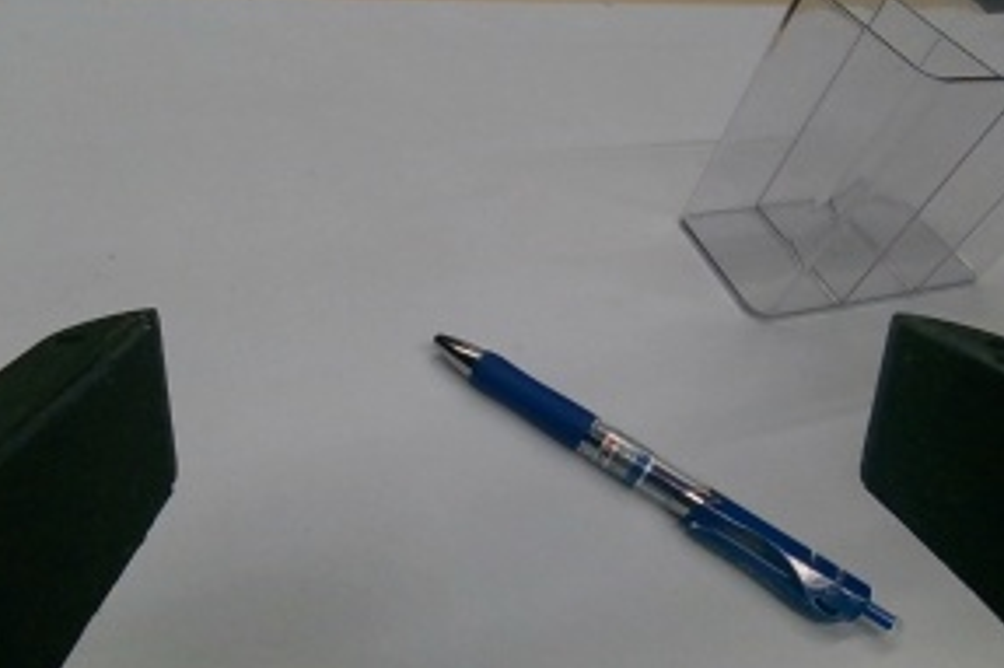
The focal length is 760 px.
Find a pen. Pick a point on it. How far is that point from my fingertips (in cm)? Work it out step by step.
Where the fingertips would meet: at (537, 349), depth ~ 11.2 cm
Pen: at (820, 589), depth ~ 20.7 cm
Forward = object depth - fingertip depth = 20.7 - 11.2 = 9.5 cm
Right of the fingertips ~ 8.6 cm
Down from the fingertips ~ 6.7 cm
Total distance = sqrt(forward**2 + right**2 + down**2) = sqrt(9.5**2 + 8.6**2 + 6.7**2) = 14.5 cm
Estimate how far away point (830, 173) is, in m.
0.249
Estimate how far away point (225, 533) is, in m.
0.191
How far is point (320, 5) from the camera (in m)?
0.371
